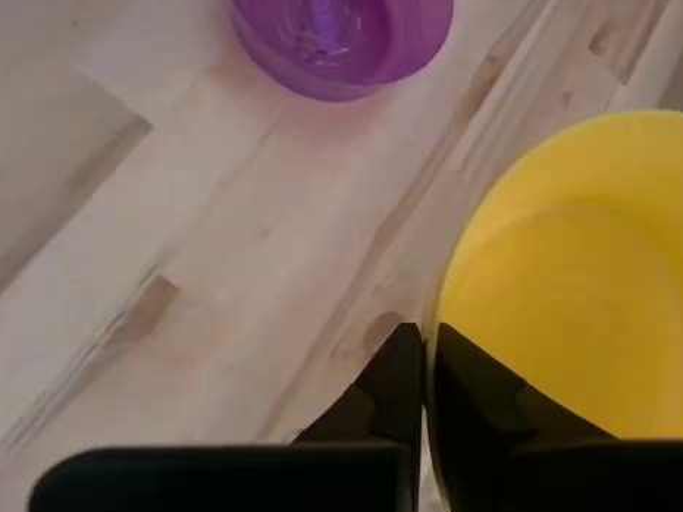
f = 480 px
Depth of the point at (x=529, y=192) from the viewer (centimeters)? Maybe 12.6 centimeters.
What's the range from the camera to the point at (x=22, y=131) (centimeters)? Depth: 22.6 centimeters.
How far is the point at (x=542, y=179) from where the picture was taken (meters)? That's 0.123 meters.
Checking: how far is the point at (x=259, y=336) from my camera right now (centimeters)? About 24.6 centimeters from the camera.
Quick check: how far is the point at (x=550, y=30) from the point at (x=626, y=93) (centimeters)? They're about 8.0 centimeters apart.
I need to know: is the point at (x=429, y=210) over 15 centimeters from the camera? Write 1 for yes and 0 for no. 1
